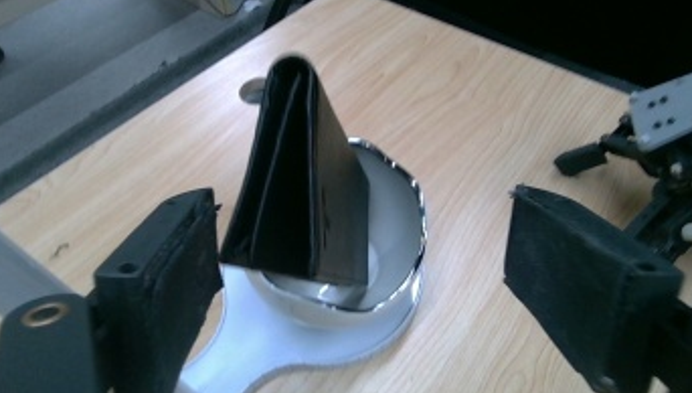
Operator: Need depth of the bowl at 395,252 from the camera. Answer in cm.
Robot: About 35 cm
Operator: Please determine how far apart the point at 514,236 and the bowl at 395,252 are. Answer in cm.
Robot: About 25 cm
Operator: Measure the point at 207,359 to the point at 183,304, straight line. Answer in cm.
Robot: About 27 cm
Operator: What is the depth value of the point at 207,359? Answer in cm.
Robot: About 32 cm
Operator: I want to know how far the point at 438,128 is from the point at 57,116. Answer in cm.
Robot: About 132 cm
